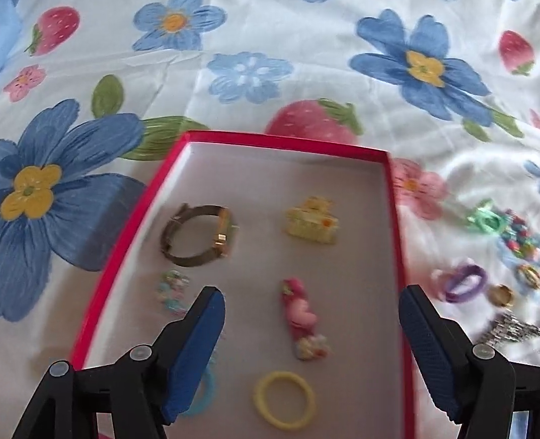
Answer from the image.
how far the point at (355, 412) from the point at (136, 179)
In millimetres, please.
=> 269 mm
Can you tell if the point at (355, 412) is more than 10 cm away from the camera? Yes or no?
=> yes
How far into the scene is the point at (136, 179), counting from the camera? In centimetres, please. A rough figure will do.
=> 28 cm
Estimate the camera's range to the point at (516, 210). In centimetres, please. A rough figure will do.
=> 28 cm
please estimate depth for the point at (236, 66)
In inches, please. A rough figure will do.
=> 15 in
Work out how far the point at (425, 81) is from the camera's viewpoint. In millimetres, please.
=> 439 mm
